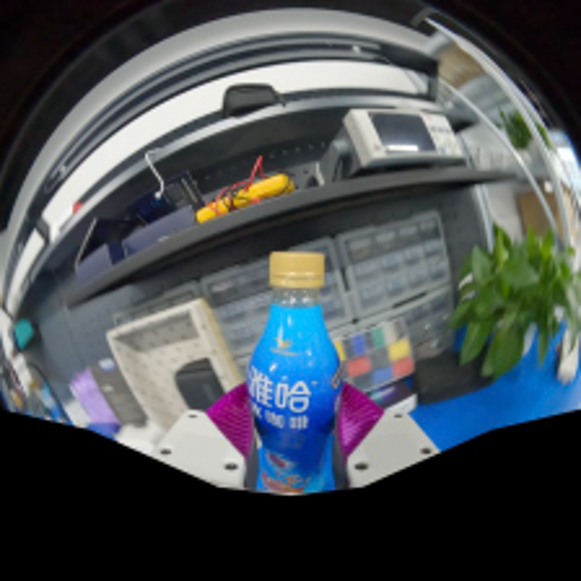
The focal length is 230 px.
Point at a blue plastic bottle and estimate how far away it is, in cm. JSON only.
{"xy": [291, 390], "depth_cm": 9.5}
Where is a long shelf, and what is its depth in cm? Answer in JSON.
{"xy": [286, 208], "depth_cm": 29.4}
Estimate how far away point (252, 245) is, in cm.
59.9
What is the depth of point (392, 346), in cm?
43.5
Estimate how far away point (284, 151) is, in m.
0.550
